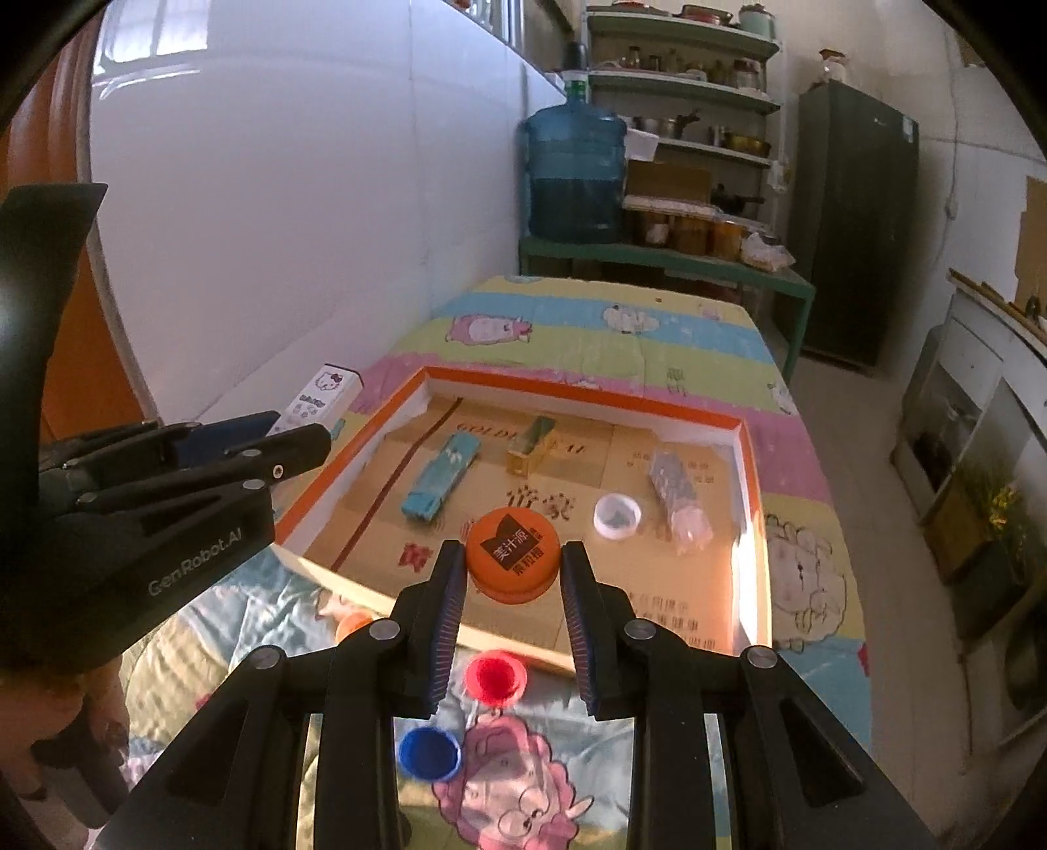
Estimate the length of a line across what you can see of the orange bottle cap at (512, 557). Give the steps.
Real span ≈ 3.0 cm
Endpoints: (512, 507), (512, 603)
Span in the image = 603 − 507 = 96 px
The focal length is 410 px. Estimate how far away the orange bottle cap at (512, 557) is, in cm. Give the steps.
Depth = focal length × real span / span in the image = 410 × 3.0 / 96 = 12.8 cm
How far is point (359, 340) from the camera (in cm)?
44.5
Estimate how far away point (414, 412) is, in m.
0.366
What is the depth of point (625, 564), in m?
0.237
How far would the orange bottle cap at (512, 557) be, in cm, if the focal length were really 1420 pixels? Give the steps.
Depth = focal length × real span / span in the image = 1420 × 3.0 / 96 = 44.4 cm
